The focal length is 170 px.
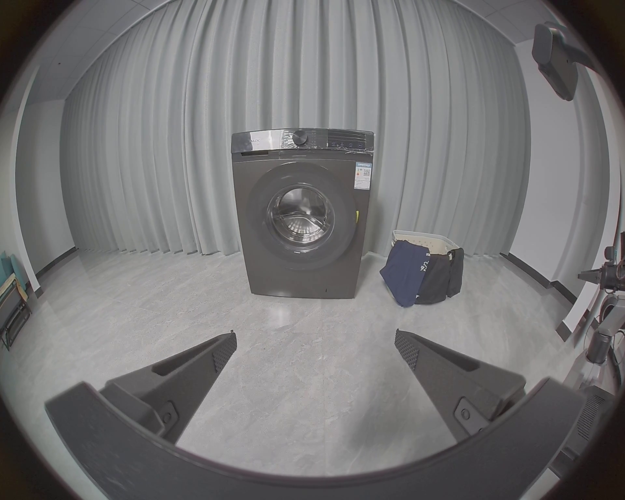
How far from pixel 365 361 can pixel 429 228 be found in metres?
1.219

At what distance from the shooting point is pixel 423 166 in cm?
104.7

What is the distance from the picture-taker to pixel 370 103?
35.06 inches

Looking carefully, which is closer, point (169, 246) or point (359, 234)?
point (359, 234)

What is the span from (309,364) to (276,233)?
0.580 m

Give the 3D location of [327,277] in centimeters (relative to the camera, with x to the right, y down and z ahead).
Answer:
(7.8, 14.4, 85.7)

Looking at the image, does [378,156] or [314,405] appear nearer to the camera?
[314,405]

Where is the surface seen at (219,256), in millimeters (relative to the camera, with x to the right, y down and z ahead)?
(-814, 61, 1372)

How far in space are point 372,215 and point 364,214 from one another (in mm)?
603

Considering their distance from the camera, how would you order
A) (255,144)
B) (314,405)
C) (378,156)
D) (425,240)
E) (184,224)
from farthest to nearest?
(184,224) → (378,156) → (425,240) → (255,144) → (314,405)

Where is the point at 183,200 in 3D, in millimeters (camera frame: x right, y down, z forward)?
(-1081, -416, 1176)

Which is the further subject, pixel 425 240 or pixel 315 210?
pixel 425 240

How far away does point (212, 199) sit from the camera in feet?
3.868

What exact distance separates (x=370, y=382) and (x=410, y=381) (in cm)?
16.1

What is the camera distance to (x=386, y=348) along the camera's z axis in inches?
25.11

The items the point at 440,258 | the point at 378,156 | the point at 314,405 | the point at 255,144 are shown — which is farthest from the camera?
the point at 378,156

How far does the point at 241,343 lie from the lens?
2.154 ft

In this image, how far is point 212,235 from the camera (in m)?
1.348

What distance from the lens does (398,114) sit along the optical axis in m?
0.918

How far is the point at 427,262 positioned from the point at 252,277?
0.907m

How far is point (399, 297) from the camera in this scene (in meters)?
0.808

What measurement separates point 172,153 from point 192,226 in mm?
633

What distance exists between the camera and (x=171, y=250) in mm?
1365
